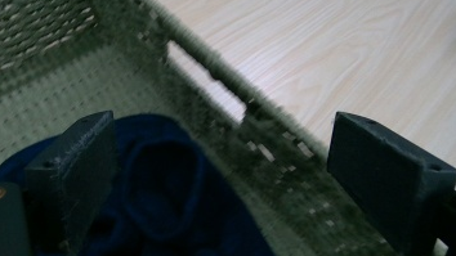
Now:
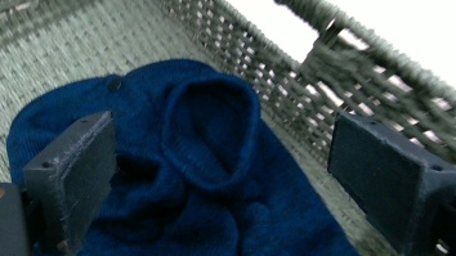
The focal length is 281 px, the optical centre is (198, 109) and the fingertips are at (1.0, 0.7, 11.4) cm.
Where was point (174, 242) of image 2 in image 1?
out of view
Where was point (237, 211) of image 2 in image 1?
out of view
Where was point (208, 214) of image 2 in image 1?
out of view
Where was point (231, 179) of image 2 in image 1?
[177, 231]
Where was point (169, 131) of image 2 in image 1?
[129, 185]
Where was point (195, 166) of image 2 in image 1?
[149, 218]
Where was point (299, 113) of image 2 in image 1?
[247, 164]
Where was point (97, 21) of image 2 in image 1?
[74, 77]
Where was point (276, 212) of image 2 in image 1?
out of view
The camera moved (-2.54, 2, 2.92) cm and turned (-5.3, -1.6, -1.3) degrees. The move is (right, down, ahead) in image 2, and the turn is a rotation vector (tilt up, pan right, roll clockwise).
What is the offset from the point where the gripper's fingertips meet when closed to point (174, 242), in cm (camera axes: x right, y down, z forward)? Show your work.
In image 1: out of view, so can't triangulate
Estimated depth ≈ 15.8 cm
Right of the camera = (x - centre x) × depth / focal length = (174 - 198) × 15.8 / 281 = -1.3 cm
Down from the camera = (y - centre y) × depth / focal length = (242 - 109) × 15.8 / 281 = 7.5 cm
From the fingertips = (right, down, depth) - fingertips = (-1.3, 7.5, 15.8) - (1.0, 0.7, 11.4) = (-2.3, 6.8, 4.4) cm
Is that point where the fingertips would close? no
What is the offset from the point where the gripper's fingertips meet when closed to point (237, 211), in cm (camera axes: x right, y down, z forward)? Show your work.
In image 1: out of view, so can't triangulate
Estimated depth ≈ 15.1 cm
Right of the camera = (x - centre x) × depth / focal length = (237 - 198) × 15.1 / 281 = 2.1 cm
Down from the camera = (y - centre y) × depth / focal length = (211 - 109) × 15.1 / 281 = 5.5 cm
From the fingertips = (right, down, depth) - fingertips = (2.1, 5.5, 15.1) - (1.0, 0.7, 11.4) = (1.1, 4.8, 3.7) cm
Is that point where the fingertips would close? no
